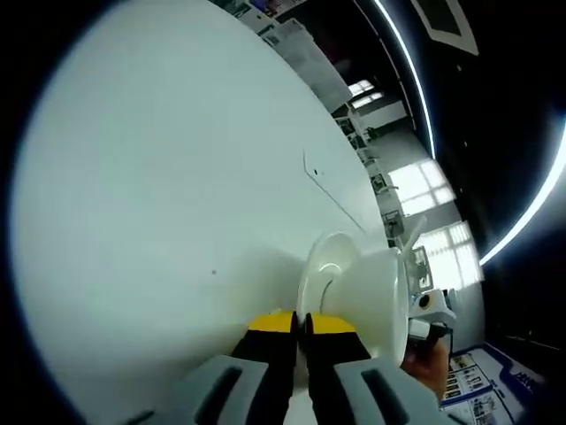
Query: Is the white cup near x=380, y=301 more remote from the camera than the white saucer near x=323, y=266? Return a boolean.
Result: False
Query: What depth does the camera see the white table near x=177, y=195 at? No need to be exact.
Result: 11 cm
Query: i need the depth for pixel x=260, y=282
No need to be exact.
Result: 15 cm
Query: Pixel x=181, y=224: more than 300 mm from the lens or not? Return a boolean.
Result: False
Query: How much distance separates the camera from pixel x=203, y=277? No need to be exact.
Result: 11 cm
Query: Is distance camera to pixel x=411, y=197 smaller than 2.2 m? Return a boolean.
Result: False
